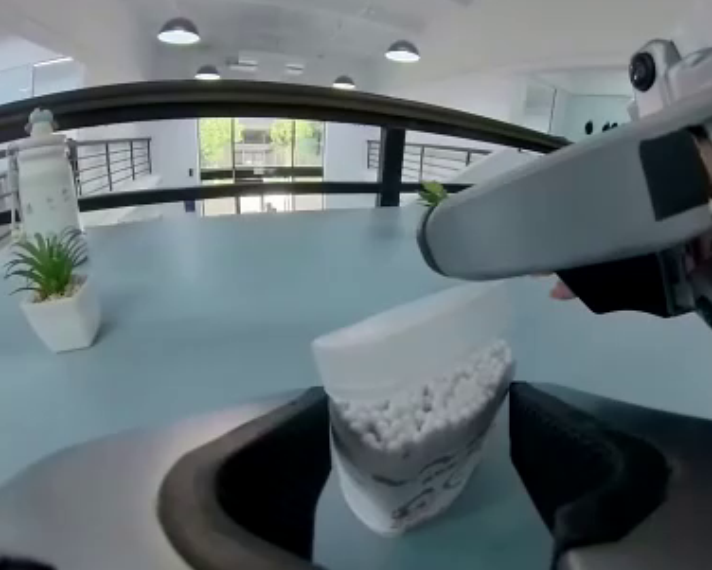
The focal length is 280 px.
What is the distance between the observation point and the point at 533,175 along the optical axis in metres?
0.058

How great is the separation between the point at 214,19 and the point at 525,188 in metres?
6.102

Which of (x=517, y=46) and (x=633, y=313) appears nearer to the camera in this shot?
(x=633, y=313)

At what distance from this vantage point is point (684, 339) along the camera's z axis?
178 mm

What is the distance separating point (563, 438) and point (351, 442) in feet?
0.180

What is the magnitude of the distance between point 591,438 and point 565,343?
21.2 cm

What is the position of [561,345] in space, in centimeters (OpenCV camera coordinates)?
(17.0, 5.6, 20.2)

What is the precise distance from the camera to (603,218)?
0.160ft

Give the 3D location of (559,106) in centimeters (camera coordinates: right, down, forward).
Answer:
(364.4, -330.4, 380.4)

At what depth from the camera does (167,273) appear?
317 millimetres

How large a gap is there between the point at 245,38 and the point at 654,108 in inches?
244.95

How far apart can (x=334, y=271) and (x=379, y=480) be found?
0.883ft

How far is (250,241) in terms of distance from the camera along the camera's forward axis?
0.418 meters

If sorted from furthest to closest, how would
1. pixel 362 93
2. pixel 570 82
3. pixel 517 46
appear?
pixel 570 82 → pixel 517 46 → pixel 362 93

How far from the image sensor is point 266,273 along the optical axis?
328 millimetres

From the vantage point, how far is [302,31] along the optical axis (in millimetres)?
4023

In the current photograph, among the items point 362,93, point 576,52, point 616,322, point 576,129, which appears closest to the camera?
point 616,322

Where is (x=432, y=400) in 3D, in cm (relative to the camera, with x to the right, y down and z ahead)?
(2.1, 3.3, 7.7)

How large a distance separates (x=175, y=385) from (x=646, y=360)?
0.363 m

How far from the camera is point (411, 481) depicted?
7.8 centimetres

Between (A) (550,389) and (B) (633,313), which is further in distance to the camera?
(B) (633,313)

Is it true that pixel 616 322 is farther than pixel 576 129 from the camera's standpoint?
No

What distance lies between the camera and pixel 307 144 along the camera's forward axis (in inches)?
219.50
